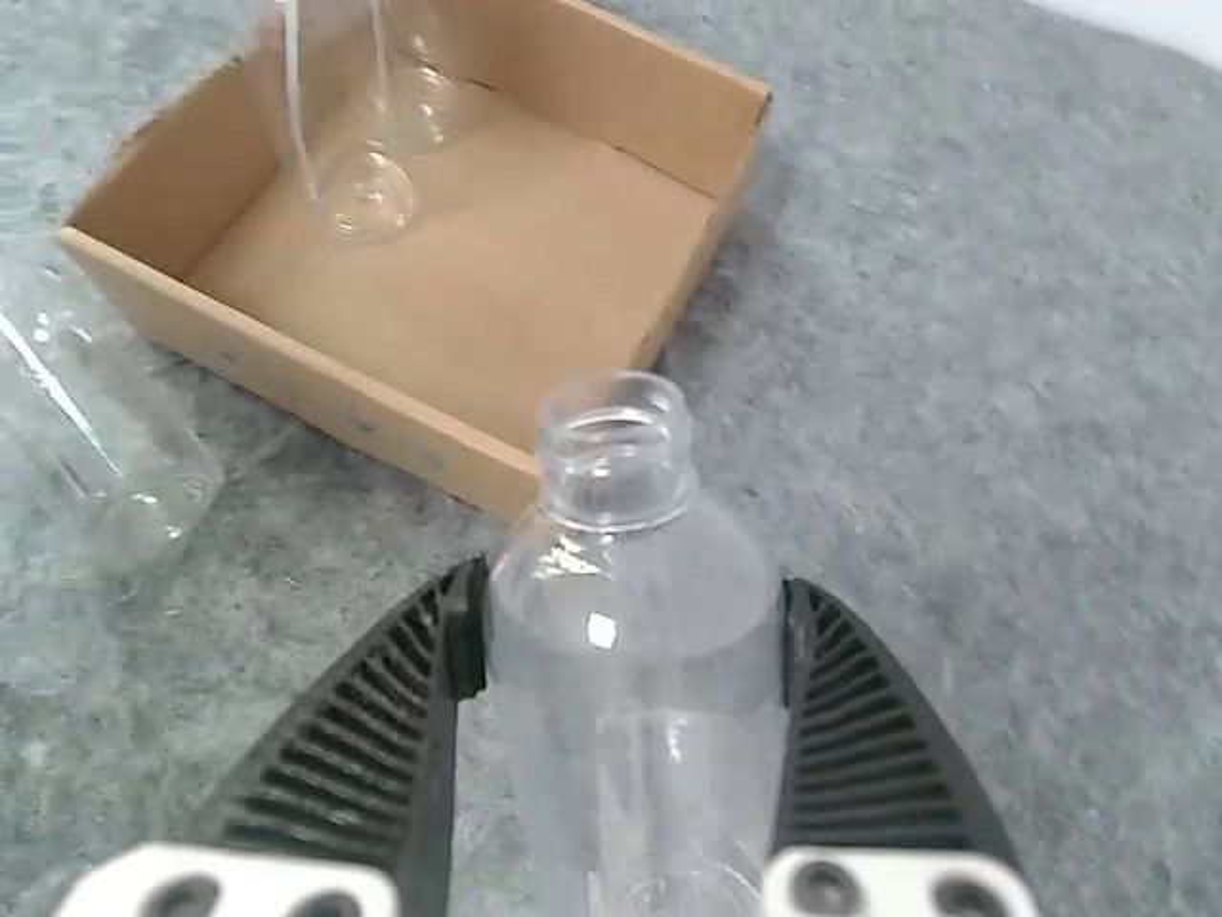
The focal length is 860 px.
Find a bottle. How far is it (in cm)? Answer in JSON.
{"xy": [634, 612], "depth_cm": 12.5}
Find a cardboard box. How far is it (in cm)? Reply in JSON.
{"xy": [554, 256], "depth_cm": 31.4}
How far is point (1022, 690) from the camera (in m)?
0.27
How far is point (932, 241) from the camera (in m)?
0.34
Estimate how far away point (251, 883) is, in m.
0.07
